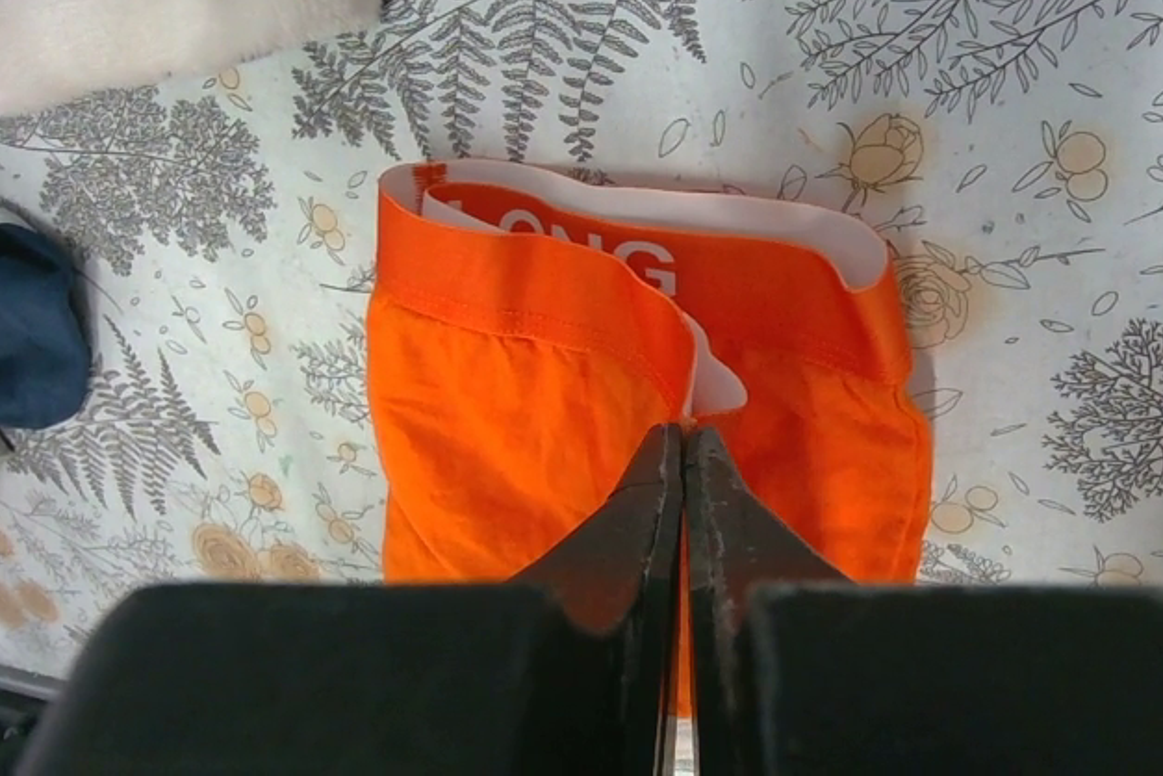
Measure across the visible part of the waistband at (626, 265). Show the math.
Real span ≈ 13.8 cm
Edges: (379, 230), (899, 304)
Span in pixels = √((899 - 379)² + (304 - 230)²) = 525 px
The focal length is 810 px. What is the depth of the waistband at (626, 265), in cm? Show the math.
Distance = focal length · real span / span in pixels = 810 · 13.8 / 525 = 21.3 cm
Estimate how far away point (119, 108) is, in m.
0.28
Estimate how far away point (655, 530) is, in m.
0.09
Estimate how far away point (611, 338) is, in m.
0.20
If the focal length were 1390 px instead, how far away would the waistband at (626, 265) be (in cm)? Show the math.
Distance = focal length · real span / span in pixels = 1390 · 13.8 / 525 = 36.5 cm
